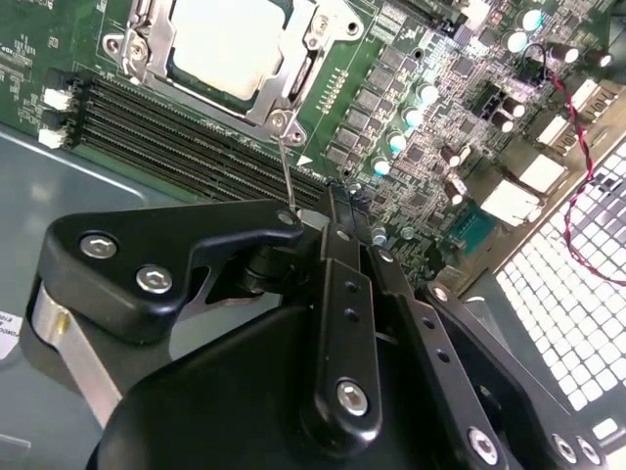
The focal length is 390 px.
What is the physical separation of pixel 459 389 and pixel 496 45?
0.161 meters

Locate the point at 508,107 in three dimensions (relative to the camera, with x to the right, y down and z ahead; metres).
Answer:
(0.091, -0.058, 0.179)

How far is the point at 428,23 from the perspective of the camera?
0.165 m

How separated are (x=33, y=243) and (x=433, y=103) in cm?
18.5

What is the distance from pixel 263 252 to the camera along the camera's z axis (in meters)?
0.105

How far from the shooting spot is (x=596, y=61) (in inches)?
6.58

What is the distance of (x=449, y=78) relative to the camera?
181mm

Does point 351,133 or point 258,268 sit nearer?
point 258,268

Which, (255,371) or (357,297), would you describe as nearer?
(255,371)

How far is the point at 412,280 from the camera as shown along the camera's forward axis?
9.57 inches

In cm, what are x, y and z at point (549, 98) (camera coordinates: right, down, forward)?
(11.4, -6.4, 18.4)

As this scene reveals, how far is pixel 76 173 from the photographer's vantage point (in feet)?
0.646

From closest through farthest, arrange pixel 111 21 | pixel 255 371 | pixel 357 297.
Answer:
1. pixel 255 371
2. pixel 357 297
3. pixel 111 21

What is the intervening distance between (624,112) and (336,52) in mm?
125

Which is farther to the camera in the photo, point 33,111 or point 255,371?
point 33,111

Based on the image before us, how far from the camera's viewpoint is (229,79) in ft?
0.576

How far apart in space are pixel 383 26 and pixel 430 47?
2.3 centimetres

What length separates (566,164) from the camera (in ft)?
0.585

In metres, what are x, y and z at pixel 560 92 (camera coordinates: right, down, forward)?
(0.115, -0.065, 0.177)

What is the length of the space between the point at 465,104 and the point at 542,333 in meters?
0.109

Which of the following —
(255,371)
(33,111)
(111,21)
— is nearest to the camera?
(255,371)

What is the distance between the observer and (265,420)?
6.0 cm

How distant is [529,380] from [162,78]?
0.603 feet
